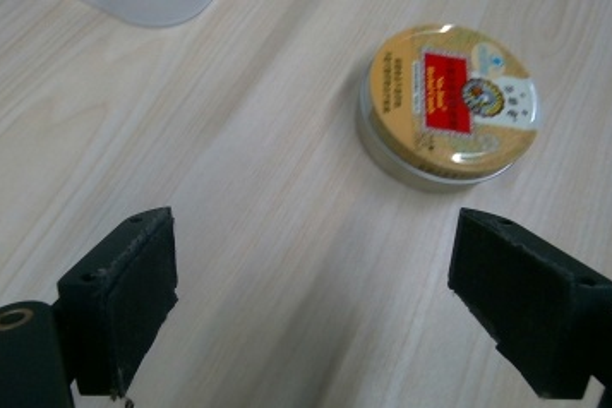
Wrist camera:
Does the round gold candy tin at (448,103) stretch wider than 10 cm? Nope
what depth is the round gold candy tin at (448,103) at Approximately 15 cm
